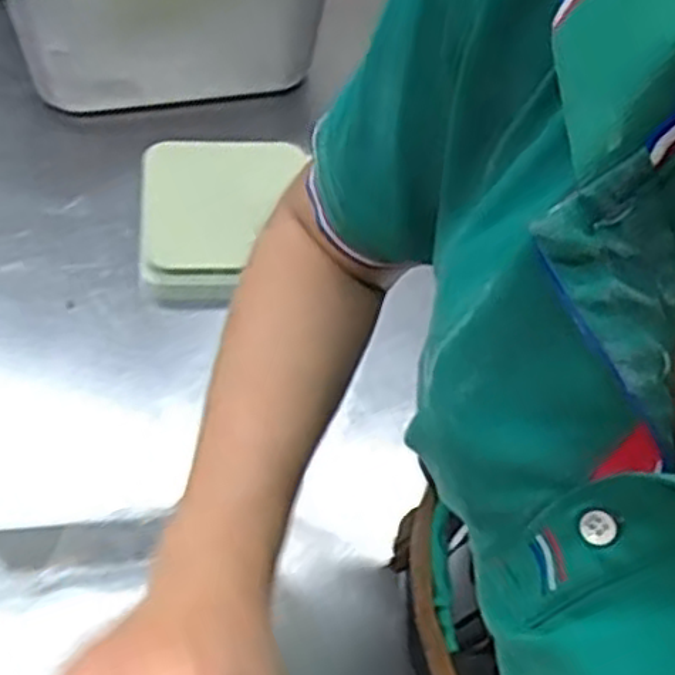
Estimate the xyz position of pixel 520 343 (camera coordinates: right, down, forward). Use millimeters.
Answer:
(56, 3, 271)

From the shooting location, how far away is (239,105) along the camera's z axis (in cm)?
88.9

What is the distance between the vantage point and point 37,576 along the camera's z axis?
1.751 ft

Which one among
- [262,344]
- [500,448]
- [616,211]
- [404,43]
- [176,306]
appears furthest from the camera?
[176,306]

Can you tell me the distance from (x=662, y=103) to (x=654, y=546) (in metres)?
0.12

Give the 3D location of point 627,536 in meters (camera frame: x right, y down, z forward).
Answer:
(0.084, 0.058, 0.246)

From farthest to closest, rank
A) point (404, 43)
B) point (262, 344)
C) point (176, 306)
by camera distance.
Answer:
1. point (176, 306)
2. point (262, 344)
3. point (404, 43)

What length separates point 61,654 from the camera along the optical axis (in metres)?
0.52

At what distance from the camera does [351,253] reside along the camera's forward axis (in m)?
0.43

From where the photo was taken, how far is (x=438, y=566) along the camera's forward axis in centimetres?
44.3

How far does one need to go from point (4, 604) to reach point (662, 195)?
47.2 centimetres

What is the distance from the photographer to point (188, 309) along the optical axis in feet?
2.33

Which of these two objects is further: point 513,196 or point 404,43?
point 404,43

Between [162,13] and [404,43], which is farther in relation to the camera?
[162,13]

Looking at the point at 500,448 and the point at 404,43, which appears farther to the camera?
the point at 404,43

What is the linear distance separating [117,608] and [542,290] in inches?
15.79

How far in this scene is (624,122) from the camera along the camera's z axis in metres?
0.24

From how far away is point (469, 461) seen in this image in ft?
0.94

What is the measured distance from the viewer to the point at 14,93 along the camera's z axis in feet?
2.77

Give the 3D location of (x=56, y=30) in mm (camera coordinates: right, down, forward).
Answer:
(-235, -247, 743)

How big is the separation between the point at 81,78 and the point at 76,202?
0.11 meters

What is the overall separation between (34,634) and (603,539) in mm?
409

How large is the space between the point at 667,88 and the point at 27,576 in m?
0.47
